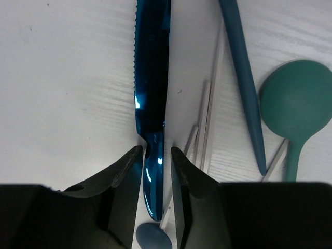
Estimate depth: the blue spoon bowl at (153, 236).
19.8 centimetres

Estimate depth: the glossy blue knife at (153, 77).
11.8 centimetres

Estimate depth: the teal spoon at (296, 99).
11.2 centimetres

Estimate depth: the blue-grey handle at (244, 77).
11.0 centimetres

Estimate depth: the point at (223, 125).
13.3 centimetres

Estimate depth: the point at (164, 38).
10.6 centimetres

